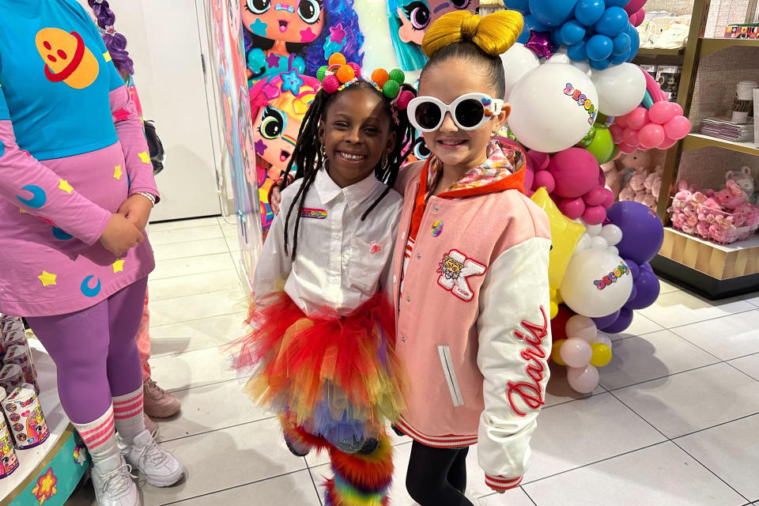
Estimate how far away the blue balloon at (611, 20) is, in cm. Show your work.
Edges: (596, 23), (628, 23)
Real size ≈ 10.3 cm
Size in pixels = 628 − 596 = 32 px
Focal length ≈ 550 px
Depth = focal length × real size / size in pixels = 550 × 10.3 / 32 = 177.0 cm
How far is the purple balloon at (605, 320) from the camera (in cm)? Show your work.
Edges: (592, 319), (621, 309)
Real size ≈ 12.1 cm
Size in pixels = √((621 − 592)² + (319 − 309)²) = 31 px
Depth = focal length × real size / size in pixels = 550 × 12.1 / 31 = 214.7 cm
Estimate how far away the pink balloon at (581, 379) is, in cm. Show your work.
Edges: (566, 379), (599, 379)
Real size ≈ 12.9 cm
Size in pixels = 599 − 566 = 33 px
Depth = focal length × real size / size in pixels = 550 × 12.9 / 33 = 215.0 cm
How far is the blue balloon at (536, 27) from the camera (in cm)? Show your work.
Edges: (522, 30), (550, 30)
Real size ≈ 10.0 cm
Size in pixels = 550 − 522 = 28 px
Depth = focal length × real size / size in pixels = 550 × 10.0 / 28 = 196.4 cm
